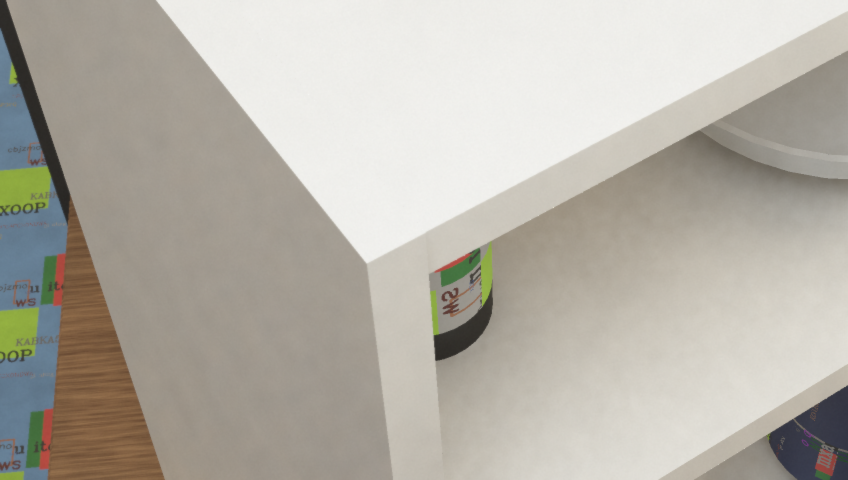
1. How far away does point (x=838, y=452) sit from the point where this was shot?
Around 0.676 metres
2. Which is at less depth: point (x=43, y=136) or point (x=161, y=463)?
Point (x=161, y=463)
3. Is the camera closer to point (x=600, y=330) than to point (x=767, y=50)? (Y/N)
N
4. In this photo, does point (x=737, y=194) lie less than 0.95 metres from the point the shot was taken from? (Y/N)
Y
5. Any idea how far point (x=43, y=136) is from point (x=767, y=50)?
Around 0.751 metres
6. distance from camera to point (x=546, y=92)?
Around 0.381 metres
